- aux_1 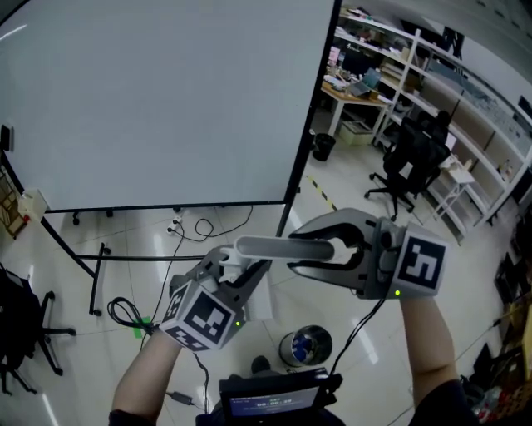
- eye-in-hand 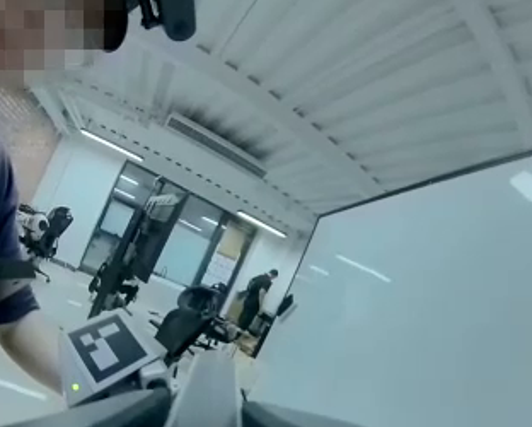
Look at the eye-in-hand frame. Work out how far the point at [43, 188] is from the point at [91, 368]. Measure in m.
About 5.27 metres
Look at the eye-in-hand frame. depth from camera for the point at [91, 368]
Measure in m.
About 0.14 metres
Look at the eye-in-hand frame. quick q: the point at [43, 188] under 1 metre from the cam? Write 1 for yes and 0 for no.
0
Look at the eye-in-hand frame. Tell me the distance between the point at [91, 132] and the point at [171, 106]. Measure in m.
About 1.92 metres
